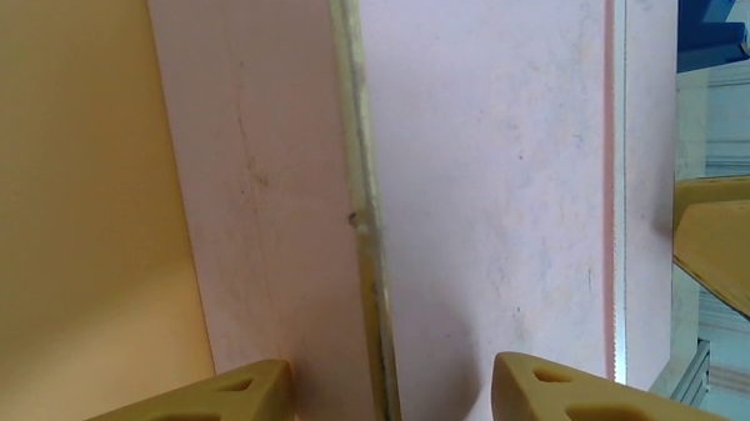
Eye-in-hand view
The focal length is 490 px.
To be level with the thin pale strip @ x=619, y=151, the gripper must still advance 6.0 centimeters.
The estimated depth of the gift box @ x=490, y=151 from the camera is 9.2 centimeters.
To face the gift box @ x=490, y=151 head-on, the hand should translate 1.9 centimeters to the right and 3.9 centimeters up.
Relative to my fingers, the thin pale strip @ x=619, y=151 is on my right.
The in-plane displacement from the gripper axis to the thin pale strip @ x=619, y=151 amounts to 6.5 centimeters to the right and 2.4 centimeters up.
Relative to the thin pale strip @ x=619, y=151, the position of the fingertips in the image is lower.
